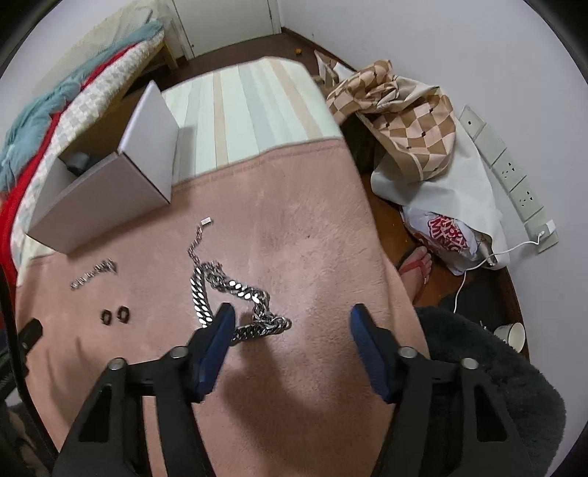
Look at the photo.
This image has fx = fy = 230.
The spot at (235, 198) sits 0.162 m from the camera.
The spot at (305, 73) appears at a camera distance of 0.217 m.
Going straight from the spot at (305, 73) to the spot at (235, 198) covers 0.196 m.
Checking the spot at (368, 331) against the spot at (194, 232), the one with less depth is the spot at (368, 331).
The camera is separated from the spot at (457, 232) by 0.390 m.
